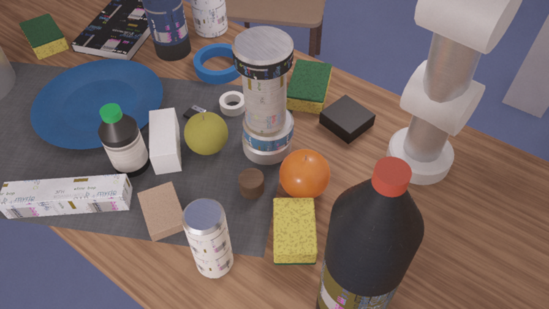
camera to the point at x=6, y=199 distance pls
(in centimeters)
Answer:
66.9 cm
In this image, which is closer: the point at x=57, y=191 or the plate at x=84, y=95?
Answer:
the point at x=57, y=191
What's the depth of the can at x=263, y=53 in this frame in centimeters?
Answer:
58.9 cm
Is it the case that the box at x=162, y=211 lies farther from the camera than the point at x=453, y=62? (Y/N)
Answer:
Y
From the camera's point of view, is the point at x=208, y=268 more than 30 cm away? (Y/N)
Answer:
Y
